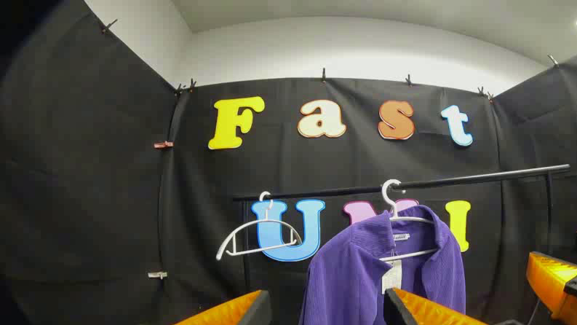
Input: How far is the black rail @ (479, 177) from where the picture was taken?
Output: 335 millimeters
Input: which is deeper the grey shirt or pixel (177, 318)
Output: no grey shirt visible
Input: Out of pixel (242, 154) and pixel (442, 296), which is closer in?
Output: pixel (442, 296)
